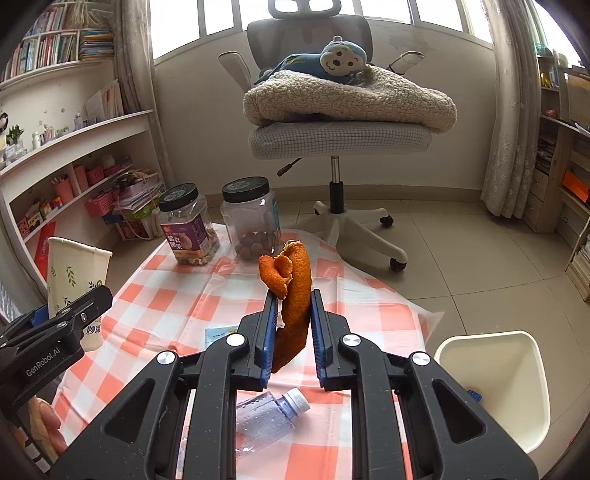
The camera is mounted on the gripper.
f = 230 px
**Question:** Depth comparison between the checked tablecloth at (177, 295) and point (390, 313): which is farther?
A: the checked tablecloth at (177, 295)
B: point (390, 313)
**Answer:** A

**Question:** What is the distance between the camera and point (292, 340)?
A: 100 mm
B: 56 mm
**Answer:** A

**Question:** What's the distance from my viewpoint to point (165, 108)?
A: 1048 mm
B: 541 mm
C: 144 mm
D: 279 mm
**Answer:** A

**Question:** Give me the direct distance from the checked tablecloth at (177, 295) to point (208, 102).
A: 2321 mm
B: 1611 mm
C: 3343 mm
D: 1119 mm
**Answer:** D

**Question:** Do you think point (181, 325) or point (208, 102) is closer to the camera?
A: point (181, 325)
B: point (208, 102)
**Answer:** A

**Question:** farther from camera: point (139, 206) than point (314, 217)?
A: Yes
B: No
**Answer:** A

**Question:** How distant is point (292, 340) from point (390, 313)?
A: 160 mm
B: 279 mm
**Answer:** B

